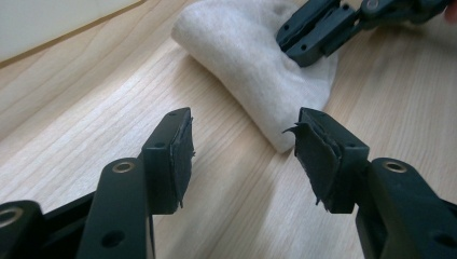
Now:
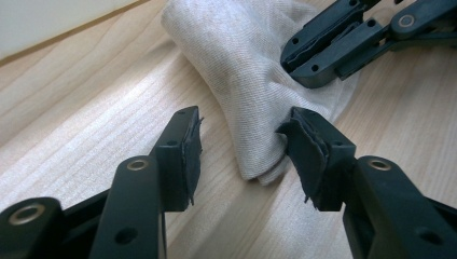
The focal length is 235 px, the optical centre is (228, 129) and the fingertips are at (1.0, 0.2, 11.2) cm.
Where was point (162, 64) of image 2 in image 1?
[146, 64]
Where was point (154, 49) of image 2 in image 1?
[139, 51]
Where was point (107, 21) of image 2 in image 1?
[94, 27]
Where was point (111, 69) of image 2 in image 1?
[100, 70]
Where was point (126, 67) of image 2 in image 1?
[114, 68]
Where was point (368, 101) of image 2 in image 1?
[345, 80]
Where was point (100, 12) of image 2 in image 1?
[88, 20]
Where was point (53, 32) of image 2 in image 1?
[44, 39]
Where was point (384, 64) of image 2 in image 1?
[357, 44]
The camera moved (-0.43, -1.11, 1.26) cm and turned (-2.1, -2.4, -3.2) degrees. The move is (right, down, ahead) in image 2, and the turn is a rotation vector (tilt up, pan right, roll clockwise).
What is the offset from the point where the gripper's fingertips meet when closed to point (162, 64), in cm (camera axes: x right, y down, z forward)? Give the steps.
Match in image 1: (146, 64)
Lens distortion: small
Corrected for the turn = (146, 64) rotated by (2.1, 2.4, 3.2) degrees = (160, 51)
Parallax in y = 51 - 64 = -13 px
Pixels from centre = 51 - 129 = -78 px
Depth = (focal length × move down - pixels from centre × move ahead) / parallax = (235 × (-1.11) - (-78) × 1.26) / (-13) = (-260.85 - (-98.28)) / (-13) = -162.57 / (-13) = 12.5 cm
Right of the camera = (x - centre x) × depth / focal length = (162 - 228) × 12.5 / 235 = -3.5 cm
Down from the camera = (y - centre y) × depth / focal length = (64 - 129) × 12.5 / 235 = -3.5 cm
Offset = (right, down, depth) - fingertips = (-3.5, -3.5, 12.5) - (1.0, 0.2, 11.2) = (-4.5, -3.7, 1.3) cm
Would closing now pinch that exact spot? no
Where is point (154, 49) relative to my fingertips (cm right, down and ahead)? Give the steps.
Match in image 1: (139, 51)
Lens distortion: small
Corrected for the turn = (139, 51) rotated by (2.1, 2.4, 3.2) degrees = (154, 38)
Parallax in y = 38 - 49 = -11 px
Pixels from centre = 38 - 129 = -91 px
Depth = (focal length × move down - pixels from centre × move ahead) / parallax = (235 × (-1.11) - (-91) × 1.26) / (-11) = (-260.85 - (-114.66)) / (-11) = -146.19 / (-11) = 13.3 cm
Right of the camera = (x - centre x) × depth / focal length = (154 - 228) × 13.3 / 235 = -4.2 cm
Down from the camera = (y - centre y) × depth / focal length = (49 - 129) × 13.3 / 235 = -4.5 cm
Offset = (right, down, depth) - fingertips = (-4.2, -4.5, 13.3) - (1.0, 0.2, 11.2) = (-5.2, -4.7, 2.1) cm
Would closing now pinch that exact spot? no
